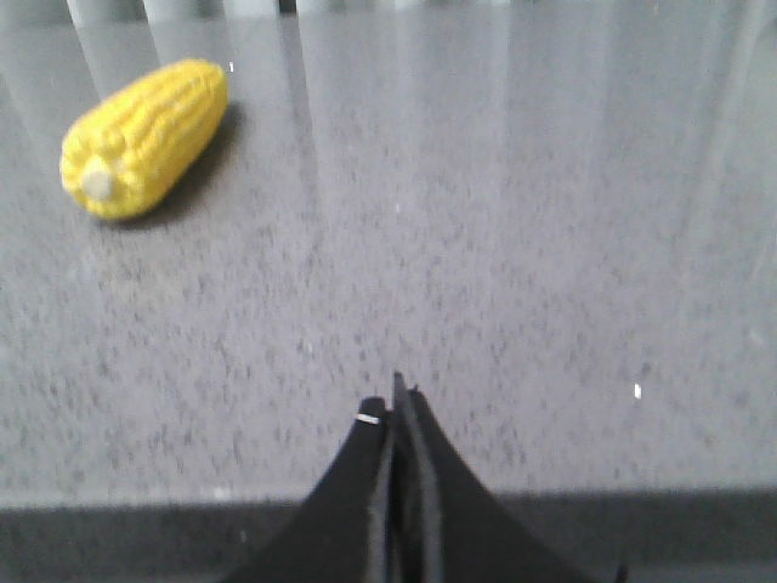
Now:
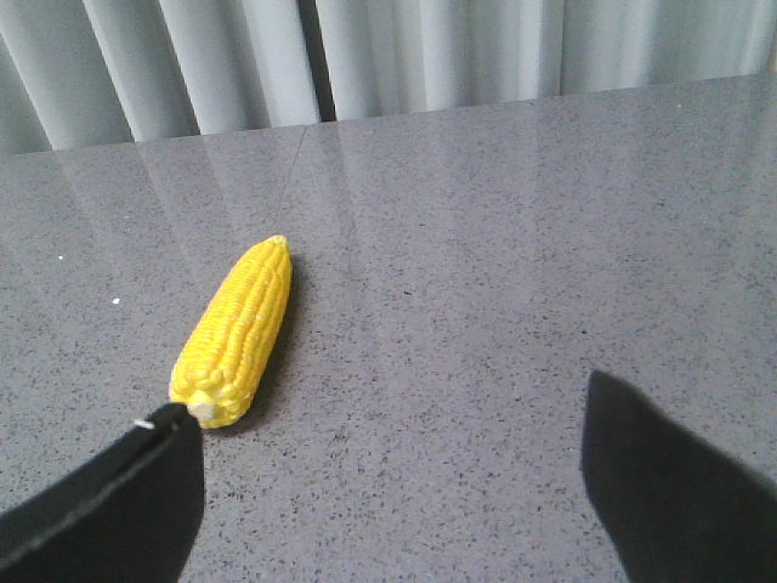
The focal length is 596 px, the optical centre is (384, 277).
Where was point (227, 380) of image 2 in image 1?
[129, 146]
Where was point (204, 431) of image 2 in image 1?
[102, 222]
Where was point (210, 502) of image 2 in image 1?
[99, 281]
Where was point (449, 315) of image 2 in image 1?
[403, 143]
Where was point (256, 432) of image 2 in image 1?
[166, 228]
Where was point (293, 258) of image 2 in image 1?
[232, 100]
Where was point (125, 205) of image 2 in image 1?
[52, 67]
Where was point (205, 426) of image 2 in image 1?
[103, 213]
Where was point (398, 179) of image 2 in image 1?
[358, 52]
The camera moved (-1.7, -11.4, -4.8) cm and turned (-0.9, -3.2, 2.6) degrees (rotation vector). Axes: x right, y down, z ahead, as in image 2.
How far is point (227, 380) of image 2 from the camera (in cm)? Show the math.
Same point in image 1: (129, 146)
Lens distortion: small
Corrected for the turn = (129, 146) rotated by (0.9, 3.2, -2.6) degrees = (161, 150)
Parallax in y = 150 − 380 = -230 px
Pixels from centre = 150 − 277 = -127 px
Depth = (focal length × move down − pixels from centre × move ahead) / parallax = (596 × (-11.4) − (-127) × (-4.8)) / (-230) = (-6794.4 − 609.6) / (-230) = -7404 / (-230) = 32.2 cm
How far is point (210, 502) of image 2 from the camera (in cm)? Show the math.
Same point in image 1: (99, 281)
Lens distortion: small
Corrected for the turn = (99, 281) rotated by (0.9, 3.2, -2.6) degrees = (139, 284)
Parallax in y = 284 − 502 = -218 px
Pixels from centre = 284 − 277 = 7 px
Depth = (focal length × move down − pixels from centre × move ahead) / parallax = (596 × (-11.4) − 7 × (-4.8)) / (-218) = (-6794.4 − (-33.6)) / (-218) = -6760.8 / (-218) = 31.0 cm
